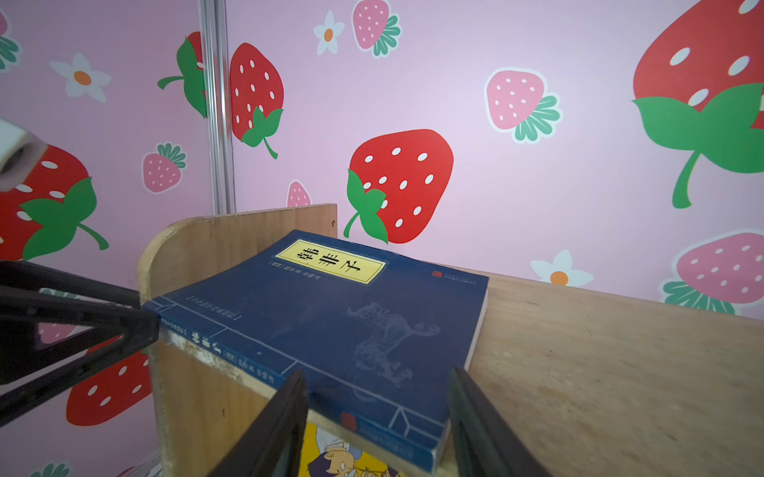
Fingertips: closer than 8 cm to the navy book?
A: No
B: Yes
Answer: B
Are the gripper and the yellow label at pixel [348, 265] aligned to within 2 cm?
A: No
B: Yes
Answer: A
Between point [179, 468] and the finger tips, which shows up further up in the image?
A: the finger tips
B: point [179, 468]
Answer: A
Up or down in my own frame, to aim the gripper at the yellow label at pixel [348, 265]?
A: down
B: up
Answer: A
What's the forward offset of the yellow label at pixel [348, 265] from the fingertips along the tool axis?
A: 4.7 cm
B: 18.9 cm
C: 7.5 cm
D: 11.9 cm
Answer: D
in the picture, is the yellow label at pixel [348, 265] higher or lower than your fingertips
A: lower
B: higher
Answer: B
